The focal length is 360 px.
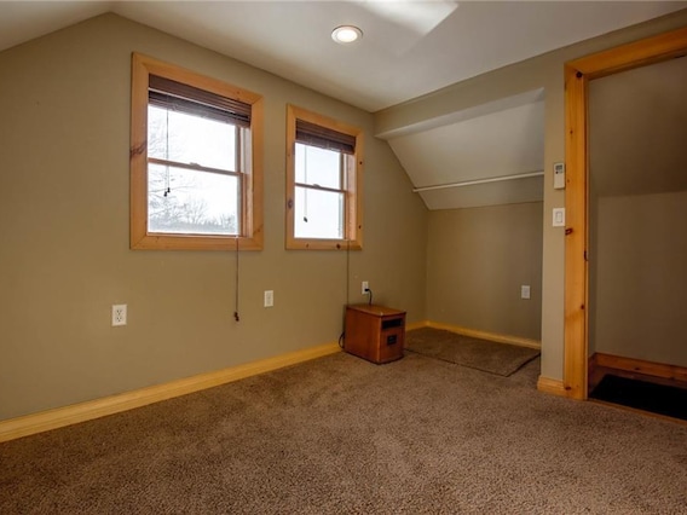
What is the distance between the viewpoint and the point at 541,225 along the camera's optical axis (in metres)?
3.25

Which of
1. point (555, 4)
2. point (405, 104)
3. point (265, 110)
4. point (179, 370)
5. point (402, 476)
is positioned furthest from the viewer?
point (405, 104)

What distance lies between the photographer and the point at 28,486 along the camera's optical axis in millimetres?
1312

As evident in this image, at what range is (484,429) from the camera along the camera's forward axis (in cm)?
178

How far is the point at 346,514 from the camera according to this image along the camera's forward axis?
119 centimetres

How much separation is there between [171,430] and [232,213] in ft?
4.53

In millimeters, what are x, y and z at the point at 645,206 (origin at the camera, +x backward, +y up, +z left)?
(-2735, 387, -2277)

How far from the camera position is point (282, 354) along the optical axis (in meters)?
2.71

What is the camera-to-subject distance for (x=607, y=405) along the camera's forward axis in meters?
2.08

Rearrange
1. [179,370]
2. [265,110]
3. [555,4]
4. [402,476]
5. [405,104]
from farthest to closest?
[405,104], [265,110], [179,370], [555,4], [402,476]

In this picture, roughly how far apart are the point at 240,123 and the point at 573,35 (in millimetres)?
2127

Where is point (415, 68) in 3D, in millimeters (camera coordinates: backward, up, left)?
(-2521, 1323, -502)

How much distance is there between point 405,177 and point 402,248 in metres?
0.75

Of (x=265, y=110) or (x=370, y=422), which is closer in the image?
(x=370, y=422)

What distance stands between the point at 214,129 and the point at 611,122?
261 centimetres

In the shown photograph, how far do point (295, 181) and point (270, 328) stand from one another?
1149mm

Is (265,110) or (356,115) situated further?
(356,115)

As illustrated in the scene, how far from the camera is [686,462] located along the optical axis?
150 cm

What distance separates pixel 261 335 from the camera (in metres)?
2.59

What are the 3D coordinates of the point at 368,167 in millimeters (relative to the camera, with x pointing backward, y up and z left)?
(-3361, 840, -230)

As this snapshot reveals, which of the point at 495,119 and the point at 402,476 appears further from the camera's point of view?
the point at 495,119

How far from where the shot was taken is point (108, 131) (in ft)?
6.28

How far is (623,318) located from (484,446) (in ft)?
6.68
